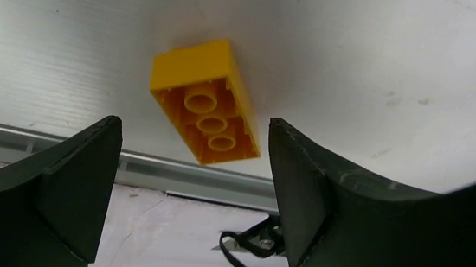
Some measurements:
the yellow block lateral displacement = right 2 mm
